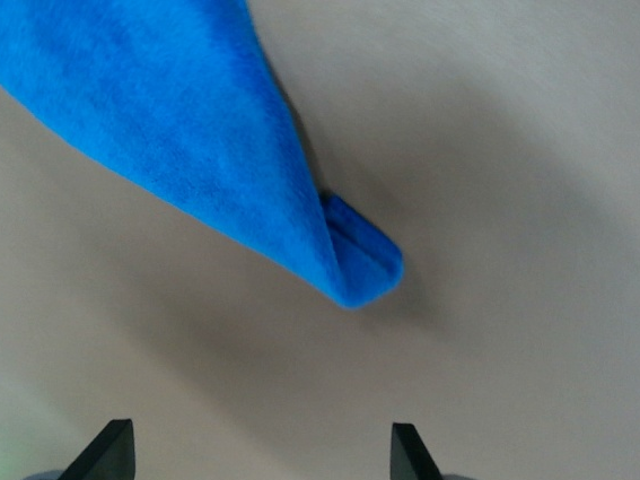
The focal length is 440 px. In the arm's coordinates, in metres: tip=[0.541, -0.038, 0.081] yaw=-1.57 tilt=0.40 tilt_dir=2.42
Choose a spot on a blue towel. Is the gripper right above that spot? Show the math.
Blue towel: at (158, 87)
Going straight down, the gripper lands at: (315, 322)
Error right in the picture: about -0.068 m
Error up in the picture: about 0.119 m
Picture right, in the arm's axes = (cos(yaw), sin(yaw)) = (cos(-1.57), sin(-1.57)) = (0.001, -1.000)
Picture up, in the arm's axes = (-sin(yaw), cos(yaw)) = (1.000, 0.001)
Move = error right * picture right + error up * picture up = -0.068 * (0.001, -1.000) + 0.119 * (1.000, 0.001) = (0.119, 0.068) m
Target = tip + move = (0.541, -0.038) + (0.119, 0.068) = (0.660, 0.030) m
Distance to move = sqrt(0.119^2 + 0.068^2) = 0.137 m
Lined up (within 0.02 m)? 0.137 >= 0.02, so no
